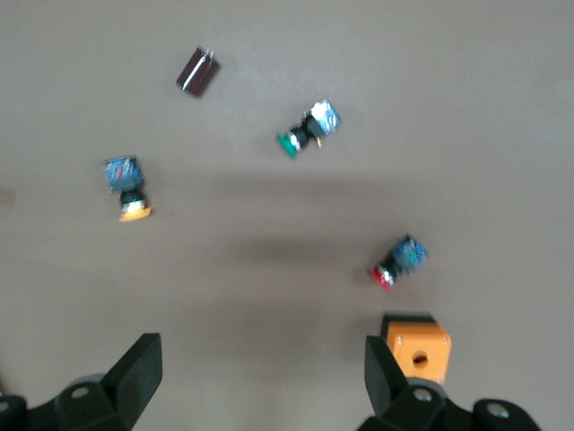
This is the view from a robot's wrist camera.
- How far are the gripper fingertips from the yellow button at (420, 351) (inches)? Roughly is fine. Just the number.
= 15
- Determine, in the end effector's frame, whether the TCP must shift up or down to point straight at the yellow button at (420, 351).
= down
